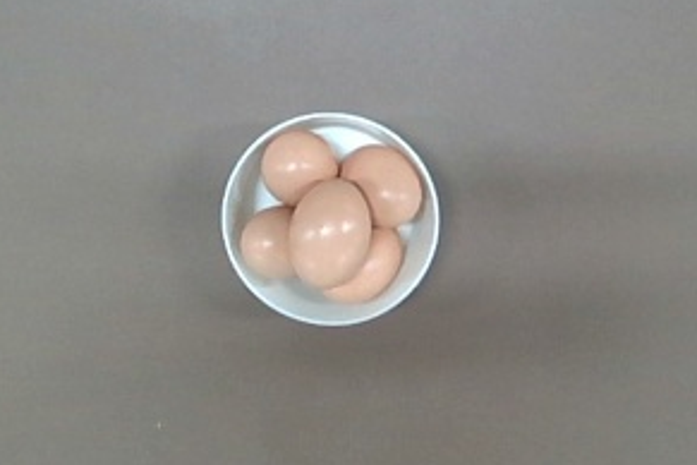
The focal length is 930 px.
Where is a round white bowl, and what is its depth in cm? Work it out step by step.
Position in the image: (348, 133)
Edge pixels: (223, 219), (439, 219)
Size in pixels = 439 - 223 = 216 px
Physical size ~ 12.0 cm
Depth = focal length * physical size / size in pixels = 930 * 12.0 / 216 = 51.7 cm
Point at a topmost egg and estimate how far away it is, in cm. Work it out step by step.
Position in the image: (295, 161)
Edge pixels: (265, 184), (327, 142)
Size in pixels = sqrt((327 - 265)**2 + (184 - 142)**2) = 75 px
Physical size ~ 4.0 cm
Depth = focal length * physical size / size in pixels = 930 * 4.0 / 75 = 49.6 cm
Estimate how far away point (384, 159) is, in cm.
51.2
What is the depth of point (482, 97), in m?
0.543
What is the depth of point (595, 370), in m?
0.569
